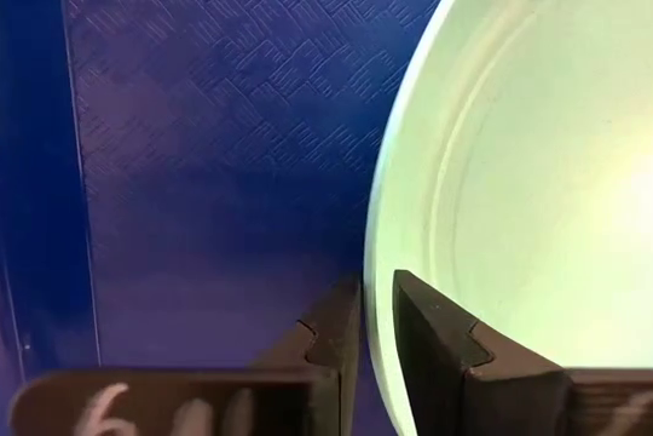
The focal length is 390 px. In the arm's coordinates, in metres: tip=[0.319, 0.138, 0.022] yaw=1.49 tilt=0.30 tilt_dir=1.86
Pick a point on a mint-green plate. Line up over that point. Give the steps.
Mint-green plate: pixel (549, 205)
Where the gripper would land: (348, 255)
Error right in the picture ≈ 0.063 m
Error up in the picture ≈ 0.019 m
Picture right, in the arm's axes = (cos(yaw), sin(yaw)) = (cos(1.49), sin(1.49)) = (0.081, 0.997)
Picture up, in the arm's axes = (-sin(yaw), cos(yaw)) = (-0.997, 0.081)
Move = error right × picture right + error up × picture up = 0.063 × (0.081, 0.997) + 0.019 × (-0.997, 0.081) = (-0.014, 0.064) m
Goal = tip + move = (0.319, 0.138) + (-0.014, 0.064) = (0.305, 0.202) m
Length of the move = √((-0.014)² + 0.064²) = 0.066 m
Lined up to begin with (within 0.02 m)? 0.066 ≥ 0.02, so no
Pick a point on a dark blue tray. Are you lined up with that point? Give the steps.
Dark blue tray: pixel (169, 121)
Where the gripper would land: (348, 255)
Error right in the picture ≈ -0.054 m
Error up in the picture ≈ 0.047 m
Picture right, in the arm's axes = (cos(yaw), sin(yaw)) = (cos(1.49), sin(1.49)) = (0.081, 0.997)
Picture up, in the arm's axes = (-sin(yaw), cos(yaw)) = (-0.997, 0.081)
Move = error right × picture right + error up × picture up = -0.054 × (0.081, 0.997) + 0.047 × (-0.997, 0.081) = (-0.051, -0.050) m
Goal = tip + move = (0.319, 0.138) + (-0.051, -0.050) = (0.268, 0.088) m
Length of the move = √((-0.051)² + (-0.050)²) = 0.071 m
Lined up (within 0.02 m)? 0.071 ≥ 0.02, so no
